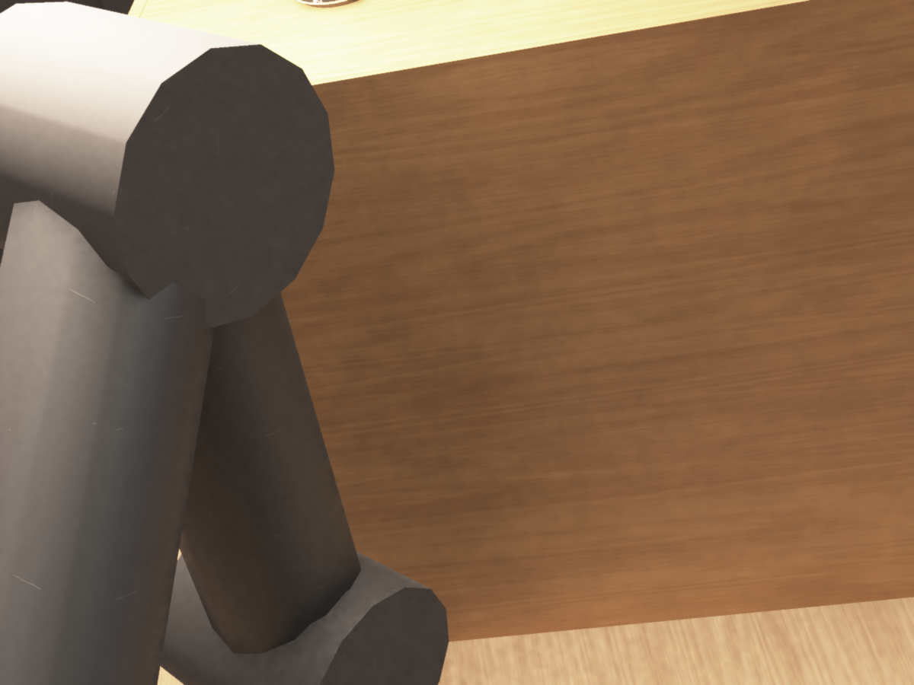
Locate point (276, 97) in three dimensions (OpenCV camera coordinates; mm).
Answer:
(-66, -89, 463)

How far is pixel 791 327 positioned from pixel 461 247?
18.0 cm

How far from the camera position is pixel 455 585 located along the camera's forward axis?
2.702 feet

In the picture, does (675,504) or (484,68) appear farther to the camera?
(675,504)

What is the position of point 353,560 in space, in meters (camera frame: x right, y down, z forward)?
(-0.051, 0.107, 0.623)

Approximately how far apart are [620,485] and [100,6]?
1.19m

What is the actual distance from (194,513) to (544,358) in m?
0.22

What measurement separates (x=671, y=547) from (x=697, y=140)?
0.30m

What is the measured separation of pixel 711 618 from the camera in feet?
2.75

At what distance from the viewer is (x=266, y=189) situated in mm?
472

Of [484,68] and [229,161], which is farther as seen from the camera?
[484,68]

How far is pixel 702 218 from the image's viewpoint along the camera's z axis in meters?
0.62

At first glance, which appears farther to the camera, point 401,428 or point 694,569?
point 694,569

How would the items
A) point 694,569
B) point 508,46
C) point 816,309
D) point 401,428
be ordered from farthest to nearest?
point 694,569 > point 401,428 > point 816,309 > point 508,46

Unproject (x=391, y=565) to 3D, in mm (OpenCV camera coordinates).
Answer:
(-42, 142, 811)

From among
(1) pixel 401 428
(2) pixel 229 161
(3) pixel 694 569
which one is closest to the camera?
(2) pixel 229 161

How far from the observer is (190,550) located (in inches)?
22.86

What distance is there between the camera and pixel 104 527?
42.0 centimetres

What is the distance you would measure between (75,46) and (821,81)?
0.32m

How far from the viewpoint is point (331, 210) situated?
0.62 metres

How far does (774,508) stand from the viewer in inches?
30.05

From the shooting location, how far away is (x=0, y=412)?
42.6cm

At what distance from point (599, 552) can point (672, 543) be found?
0.05 metres
